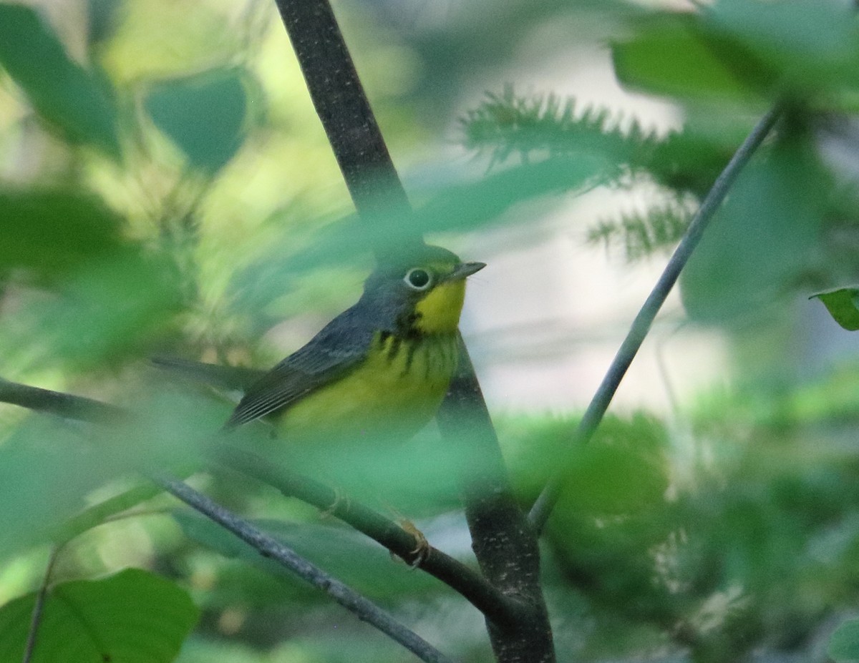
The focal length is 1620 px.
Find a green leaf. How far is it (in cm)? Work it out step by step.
Pixel: (757, 239)
Opposite edges: (703, 321), (812, 156)
Apparent size = √((812 - 703)² + (321 - 156)²) = 198 px
Actual size ≈ 5.6 cm
Distance = focal length × actual size / apparent size = 1620 × 5.6 / 198 = 45.8 cm
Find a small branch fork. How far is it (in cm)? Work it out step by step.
Pixel: (652, 310)
Opposite edges: (532, 523), (779, 104)
Apparent size = √((779 - 532)² + (523 - 104)²) = 486 px
Actual size ≈ 16.6 cm
Distance = focal length × actual size / apparent size = 1620 × 16.6 / 486 = 55.3 cm
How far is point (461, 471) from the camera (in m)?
0.335
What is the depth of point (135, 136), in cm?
34.8
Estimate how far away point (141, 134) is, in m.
0.346
